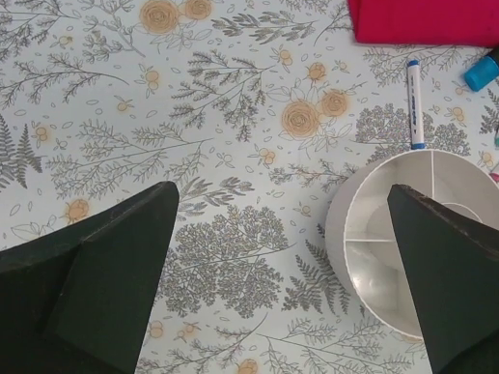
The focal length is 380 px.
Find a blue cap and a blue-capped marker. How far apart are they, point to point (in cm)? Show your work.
Blue cap: pixel (485, 70), depth ≈ 41.4 cm
Blue-capped marker: pixel (412, 67), depth ≈ 41.5 cm
Gap in the image plane ≈ 8.0 cm
Depth gap = 41.5 − 41.4 = 0.1 cm
Distance = √(gap in the image plane² + depth gap²) = √(8.0² + 0.1²) = 8.0 cm
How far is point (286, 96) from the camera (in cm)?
39.8
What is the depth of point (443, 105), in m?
0.42
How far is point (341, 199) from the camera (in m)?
0.33
